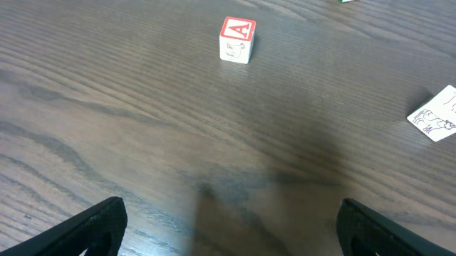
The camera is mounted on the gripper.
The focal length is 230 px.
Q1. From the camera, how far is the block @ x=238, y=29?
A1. 22.0 centimetres

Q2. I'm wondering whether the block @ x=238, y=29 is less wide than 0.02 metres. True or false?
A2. false

